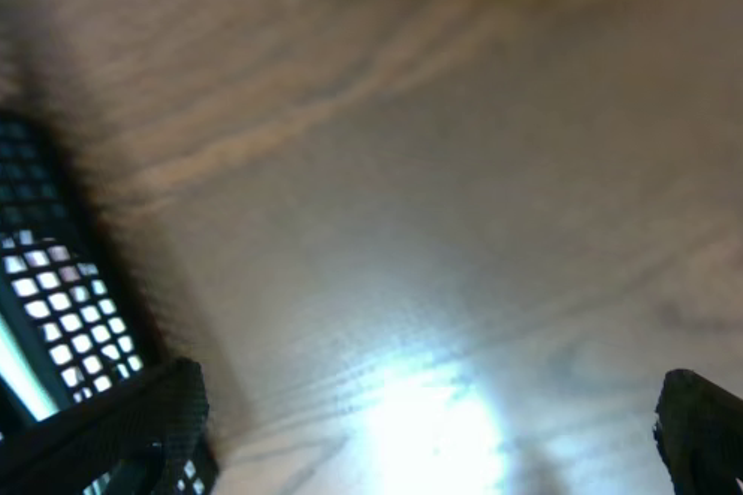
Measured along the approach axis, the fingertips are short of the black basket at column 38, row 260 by 5.5 inches.
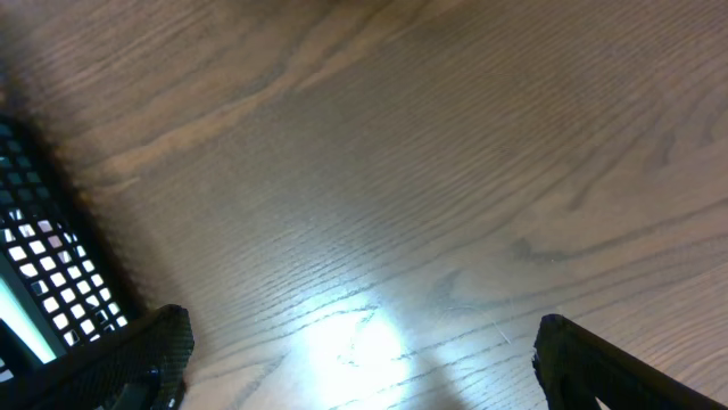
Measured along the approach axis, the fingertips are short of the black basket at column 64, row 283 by 5.0 inches.
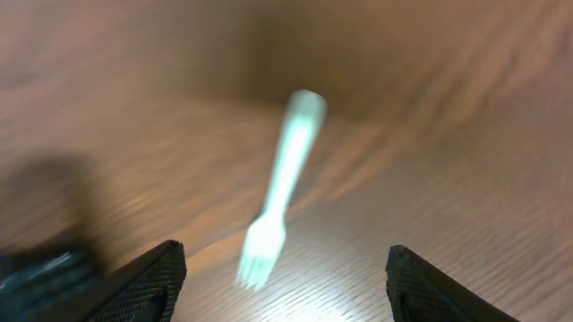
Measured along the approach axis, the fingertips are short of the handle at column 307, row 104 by 6.6 inches.
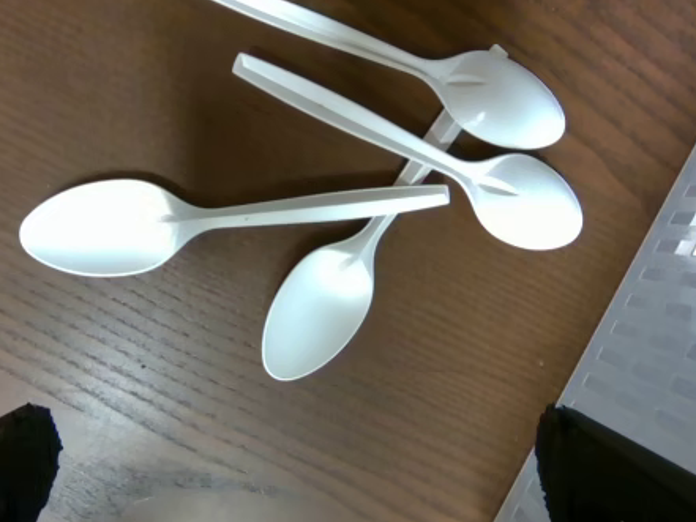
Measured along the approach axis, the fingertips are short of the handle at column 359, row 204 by 4.9 inches.
